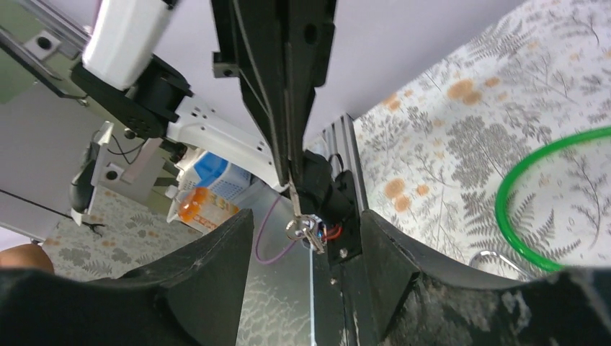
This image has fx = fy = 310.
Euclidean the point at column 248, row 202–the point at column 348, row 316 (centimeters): 51
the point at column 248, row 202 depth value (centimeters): 89
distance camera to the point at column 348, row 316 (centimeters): 46
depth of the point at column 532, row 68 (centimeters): 48
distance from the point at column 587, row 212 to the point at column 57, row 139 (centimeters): 243
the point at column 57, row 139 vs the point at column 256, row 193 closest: point at column 256, row 193
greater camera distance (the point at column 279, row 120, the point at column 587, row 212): point at column 587, row 212
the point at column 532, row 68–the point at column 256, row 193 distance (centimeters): 68
